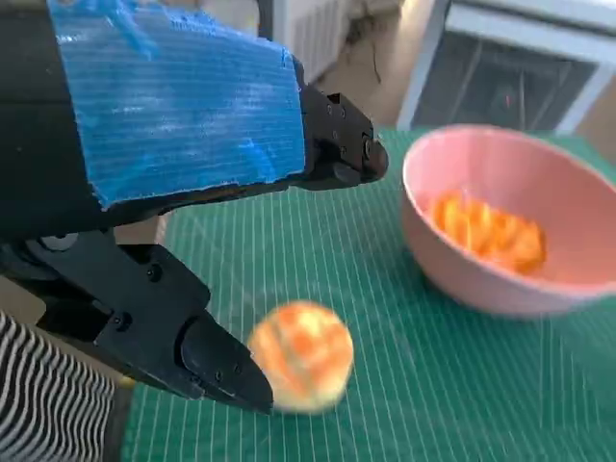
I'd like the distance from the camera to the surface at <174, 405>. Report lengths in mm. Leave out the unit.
259
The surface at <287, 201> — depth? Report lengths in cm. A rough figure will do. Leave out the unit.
41
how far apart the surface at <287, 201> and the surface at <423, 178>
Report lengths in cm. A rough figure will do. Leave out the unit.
14
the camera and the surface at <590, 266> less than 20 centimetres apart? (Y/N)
N
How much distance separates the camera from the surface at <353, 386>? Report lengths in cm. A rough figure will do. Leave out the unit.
28
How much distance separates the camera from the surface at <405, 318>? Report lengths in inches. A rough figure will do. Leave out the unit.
13
